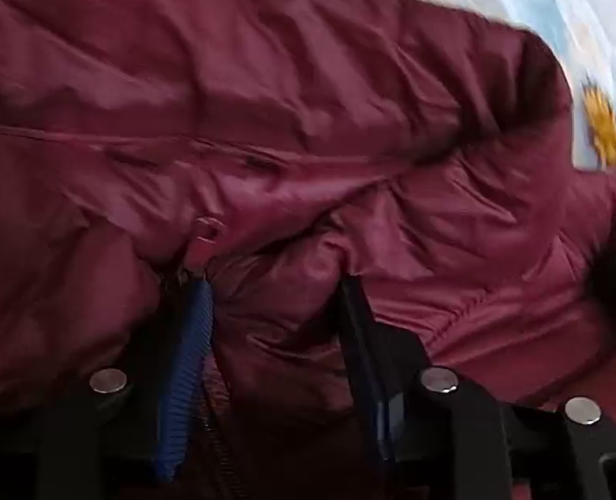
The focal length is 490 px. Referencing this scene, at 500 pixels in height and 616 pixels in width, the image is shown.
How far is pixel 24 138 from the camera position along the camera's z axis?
0.324 feet

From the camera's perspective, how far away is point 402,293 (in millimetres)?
125

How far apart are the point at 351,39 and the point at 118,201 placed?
74 millimetres

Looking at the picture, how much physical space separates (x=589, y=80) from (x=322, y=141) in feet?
0.593

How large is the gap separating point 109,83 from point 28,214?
0.038 metres

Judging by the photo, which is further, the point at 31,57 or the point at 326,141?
the point at 326,141

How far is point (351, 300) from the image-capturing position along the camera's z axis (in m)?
0.108

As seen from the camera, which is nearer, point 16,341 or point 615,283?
point 16,341

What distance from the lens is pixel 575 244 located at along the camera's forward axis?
0.528 ft

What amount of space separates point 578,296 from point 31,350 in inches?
6.92

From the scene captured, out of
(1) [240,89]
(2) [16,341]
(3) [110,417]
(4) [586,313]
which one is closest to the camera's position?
(3) [110,417]

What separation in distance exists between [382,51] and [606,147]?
15.7cm

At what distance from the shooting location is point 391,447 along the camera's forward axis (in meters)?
0.071

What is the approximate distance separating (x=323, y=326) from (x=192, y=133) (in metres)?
0.057

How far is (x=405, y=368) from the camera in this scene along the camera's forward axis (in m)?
0.087

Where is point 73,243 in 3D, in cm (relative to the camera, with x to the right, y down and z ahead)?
(-5.0, 0.0, 9.6)

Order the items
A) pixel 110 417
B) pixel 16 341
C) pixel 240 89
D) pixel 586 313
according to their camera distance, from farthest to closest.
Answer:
pixel 586 313, pixel 240 89, pixel 16 341, pixel 110 417

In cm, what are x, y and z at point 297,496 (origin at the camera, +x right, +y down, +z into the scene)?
(-0.1, 5.8, 10.4)

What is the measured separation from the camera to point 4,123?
97 mm

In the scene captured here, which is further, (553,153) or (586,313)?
(586,313)

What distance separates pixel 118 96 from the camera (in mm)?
105

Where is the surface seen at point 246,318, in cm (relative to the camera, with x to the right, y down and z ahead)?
(-1.4, 1.6, 11.3)

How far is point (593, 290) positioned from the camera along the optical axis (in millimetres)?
168
